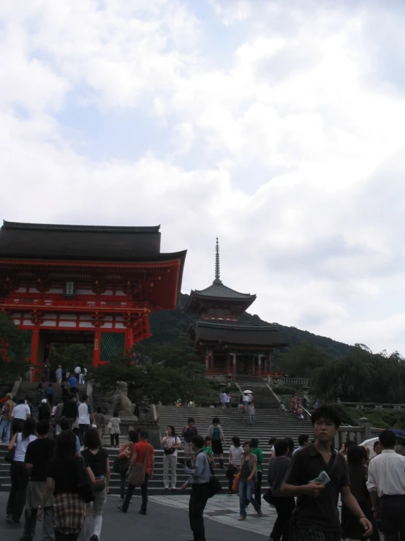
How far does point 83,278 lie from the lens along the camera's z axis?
32.3 metres

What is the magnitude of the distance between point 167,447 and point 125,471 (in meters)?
1.91

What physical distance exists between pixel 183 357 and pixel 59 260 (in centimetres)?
1873

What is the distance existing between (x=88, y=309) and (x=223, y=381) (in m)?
17.8

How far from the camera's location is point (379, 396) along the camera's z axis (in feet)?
120

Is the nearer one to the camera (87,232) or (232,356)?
(87,232)

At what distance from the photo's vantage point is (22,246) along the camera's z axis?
35.4 m

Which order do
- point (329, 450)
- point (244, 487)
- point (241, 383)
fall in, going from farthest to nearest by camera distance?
point (241, 383) > point (244, 487) > point (329, 450)

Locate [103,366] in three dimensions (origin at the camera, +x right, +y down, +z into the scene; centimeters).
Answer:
(-412, 399, 2434)

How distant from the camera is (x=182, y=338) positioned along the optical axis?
58.9 m

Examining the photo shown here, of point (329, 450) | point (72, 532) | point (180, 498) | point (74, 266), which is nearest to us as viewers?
point (329, 450)

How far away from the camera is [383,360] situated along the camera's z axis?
37281mm

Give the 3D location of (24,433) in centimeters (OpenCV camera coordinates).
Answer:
(-256, 235, 841)

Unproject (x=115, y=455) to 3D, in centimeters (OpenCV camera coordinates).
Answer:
(-220, 471, 1488)

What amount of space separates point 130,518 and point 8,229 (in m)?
30.6

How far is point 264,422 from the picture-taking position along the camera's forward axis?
2644 cm

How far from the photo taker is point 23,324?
103 feet

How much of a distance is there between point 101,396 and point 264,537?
16492 mm

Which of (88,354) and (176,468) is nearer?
(176,468)

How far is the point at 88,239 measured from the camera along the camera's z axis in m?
36.6

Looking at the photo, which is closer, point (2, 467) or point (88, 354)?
point (2, 467)

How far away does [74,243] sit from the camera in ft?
119

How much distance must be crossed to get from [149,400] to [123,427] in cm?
588
